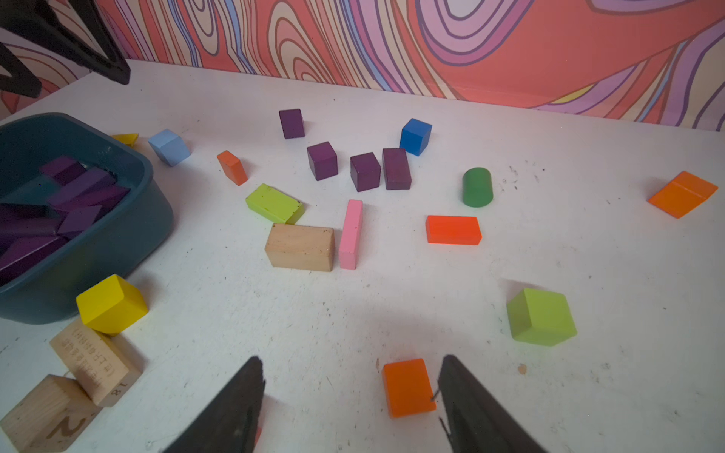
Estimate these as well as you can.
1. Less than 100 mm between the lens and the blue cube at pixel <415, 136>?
No.
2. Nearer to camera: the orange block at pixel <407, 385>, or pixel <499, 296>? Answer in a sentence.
When the orange block at pixel <407, 385> and pixel <499, 296> are compared by distance to the camera, the closer is the orange block at pixel <407, 385>.
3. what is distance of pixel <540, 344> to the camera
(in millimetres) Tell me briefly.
From the lens, pixel <540, 344> is about 205 mm away.
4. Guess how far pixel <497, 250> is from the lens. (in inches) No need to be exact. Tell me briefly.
The camera is separated from pixel <497, 250> by 10 in.
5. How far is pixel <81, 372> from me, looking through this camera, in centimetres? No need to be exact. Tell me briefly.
Pixel <81, 372> lies at roughly 19 cm from the camera.
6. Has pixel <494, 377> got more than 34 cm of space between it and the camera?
No.
